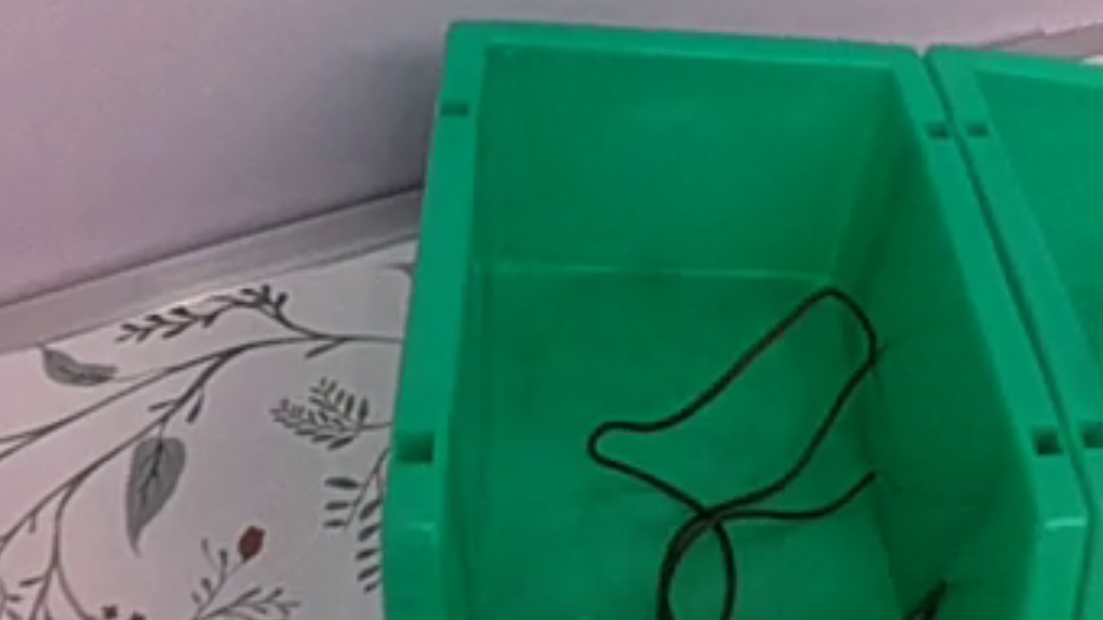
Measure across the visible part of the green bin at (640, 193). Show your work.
Real span ≈ 12.1 cm
Edge pixels: (394, 439), (1062, 439)
Apparent span = 1062 - 394 = 668 px
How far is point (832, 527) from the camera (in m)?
0.264
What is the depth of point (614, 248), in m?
0.309
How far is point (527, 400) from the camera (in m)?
0.281
